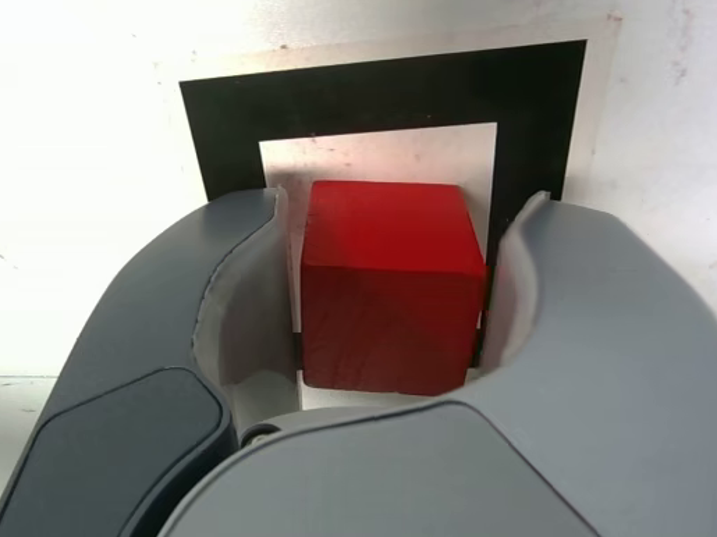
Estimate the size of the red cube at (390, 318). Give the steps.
Actual size ≈ 5.4 cm
Edge pixels: (388, 391), (396, 184)
Size in pixels = √((396 − 388)² + (391 − 184)²) = 207 px
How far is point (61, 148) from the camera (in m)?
0.155
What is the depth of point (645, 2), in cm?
11.7
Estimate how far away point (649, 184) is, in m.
0.140
